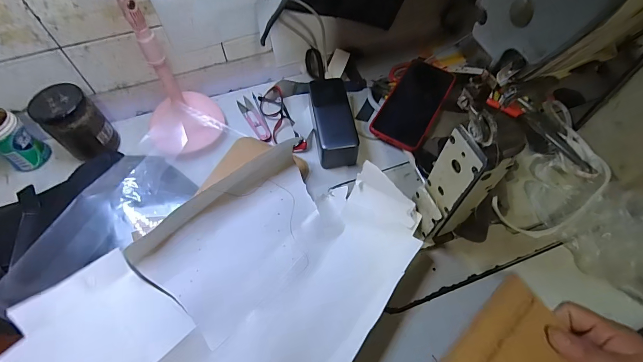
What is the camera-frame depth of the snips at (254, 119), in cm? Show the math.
Edge pixels: (243, 98), (271, 139)
Real size parallel to the image plane ≈ 7.9 cm
Size in pixels = √((271 - 243)² + (139 - 98)²) = 50 px
Focal length ≈ 330 px
Distance from the camera = focal length × real size / size in pixels = 330 × 7.9 / 50 = 52.1 cm
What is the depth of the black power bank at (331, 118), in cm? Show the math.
Edge pixels: (327, 79), (342, 166)
Real size parallel to the image plane ≈ 13.0 cm
Size in pixels = √((342 - 327)² + (166 - 79)²) = 88 px
Distance from the camera = focal length × real size / size in pixels = 330 × 13.0 / 88 = 48.8 cm
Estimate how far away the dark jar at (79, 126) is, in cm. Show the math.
Edge pixels: (42, 89), (105, 152)
Real size parallel to the image plane ≈ 12.1 cm
Size in pixels = √((105 - 42)² + (152 - 89)²) = 89 px
Distance from the camera = focal length × real size / size in pixels = 330 × 12.1 / 89 = 44.9 cm
